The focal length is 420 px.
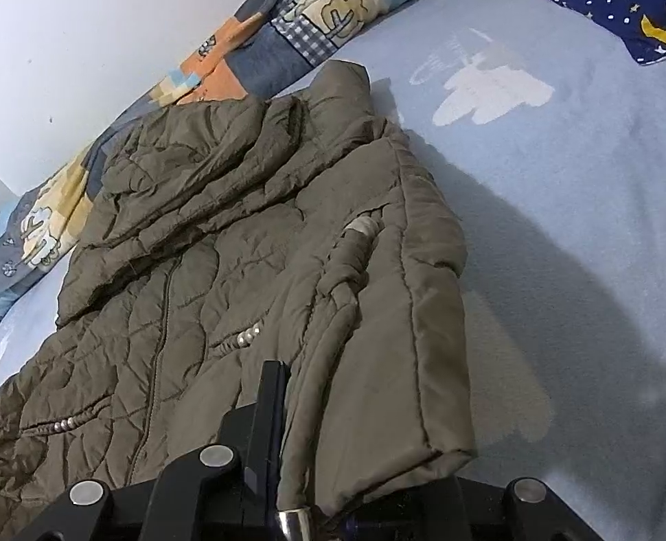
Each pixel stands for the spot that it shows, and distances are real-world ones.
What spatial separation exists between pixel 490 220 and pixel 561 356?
11.5 centimetres

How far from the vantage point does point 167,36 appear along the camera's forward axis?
1.024 meters

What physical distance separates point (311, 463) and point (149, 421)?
26.3 centimetres

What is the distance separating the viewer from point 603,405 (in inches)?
6.61

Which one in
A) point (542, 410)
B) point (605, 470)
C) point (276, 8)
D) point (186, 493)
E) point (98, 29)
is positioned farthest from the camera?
point (98, 29)

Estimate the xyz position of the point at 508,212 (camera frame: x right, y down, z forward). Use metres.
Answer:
(0.122, -0.039, 0.274)

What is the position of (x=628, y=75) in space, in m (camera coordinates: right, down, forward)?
(0.271, -0.172, 0.283)

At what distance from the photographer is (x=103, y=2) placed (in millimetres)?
905

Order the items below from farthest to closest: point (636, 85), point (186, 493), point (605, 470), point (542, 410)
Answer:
point (636, 85) → point (542, 410) → point (605, 470) → point (186, 493)

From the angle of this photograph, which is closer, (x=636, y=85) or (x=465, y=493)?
(x=465, y=493)

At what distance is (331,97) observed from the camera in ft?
1.401

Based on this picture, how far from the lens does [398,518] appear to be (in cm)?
6.5

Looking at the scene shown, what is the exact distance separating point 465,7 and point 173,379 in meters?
0.642

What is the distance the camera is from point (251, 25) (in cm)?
74.3

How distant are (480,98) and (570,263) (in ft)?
0.719

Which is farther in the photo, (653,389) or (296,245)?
(296,245)

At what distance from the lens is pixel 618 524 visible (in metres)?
0.129

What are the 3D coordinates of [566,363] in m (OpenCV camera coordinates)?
(0.121, 0.048, 0.192)

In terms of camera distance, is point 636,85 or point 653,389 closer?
point 653,389

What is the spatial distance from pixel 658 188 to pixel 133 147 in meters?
0.573

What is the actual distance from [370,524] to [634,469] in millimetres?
158

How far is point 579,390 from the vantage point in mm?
180

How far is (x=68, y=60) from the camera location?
0.997 meters
